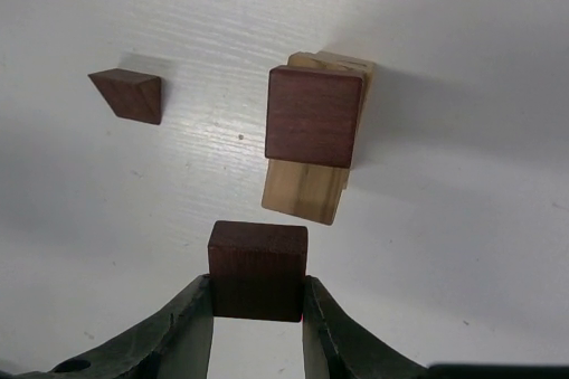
Making a two-panel strip of the dark brown cube at column 258, row 259 and the brown wedge-shaped block at column 132, row 94 arranged as they are in the photo, which panel goes on the right, the dark brown cube at column 258, row 259 or the brown wedge-shaped block at column 132, row 94? The dark brown cube
Slicing the image top to bottom at a point between the brown wedge-shaped block at column 132, row 94 and the dark brown cube at column 258, row 259, would the brown wedge-shaped block at column 132, row 94 be in the left or right half? Left
Trimming the image from the top edge downward, which of the brown wedge-shaped block at column 132, row 94 or the dark brown cube at column 258, row 259 stays visible longer? The dark brown cube
